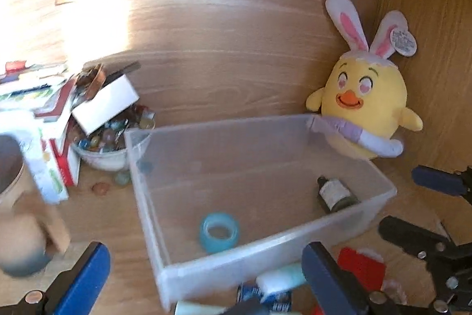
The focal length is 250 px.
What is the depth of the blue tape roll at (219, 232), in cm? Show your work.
Physical span ≈ 3.7 cm
Opposite edges: (199, 233), (238, 233)
Span in the image = 238 - 199 = 39 px
Distance = focal length * physical span / span in the image = 250 * 3.7 / 39 = 23.7 cm
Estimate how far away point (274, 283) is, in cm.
19.8
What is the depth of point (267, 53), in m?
0.349
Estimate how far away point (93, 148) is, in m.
0.265
